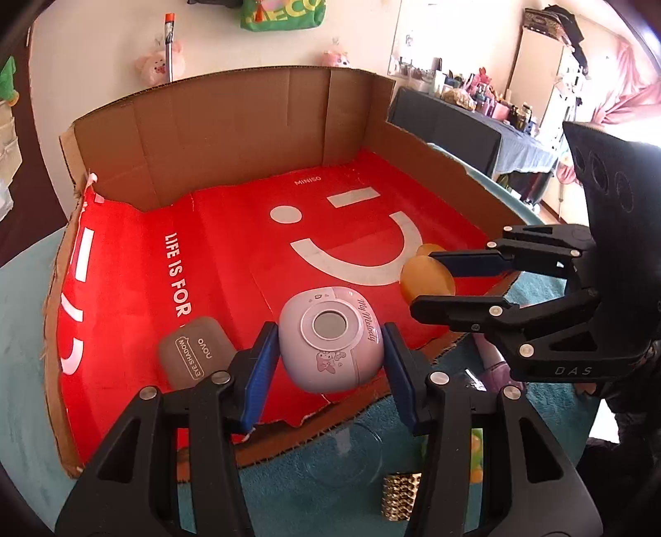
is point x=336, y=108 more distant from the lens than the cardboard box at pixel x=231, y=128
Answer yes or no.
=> Yes.
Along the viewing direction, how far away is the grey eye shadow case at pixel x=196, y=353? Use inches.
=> Roughly 5.0 in.
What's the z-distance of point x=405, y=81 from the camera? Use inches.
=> 43.6 in from the camera.
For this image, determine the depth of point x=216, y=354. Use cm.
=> Roughly 13.1 cm.
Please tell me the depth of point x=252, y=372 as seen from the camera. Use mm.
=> 80 mm or so.
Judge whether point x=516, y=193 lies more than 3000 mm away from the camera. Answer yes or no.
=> No.
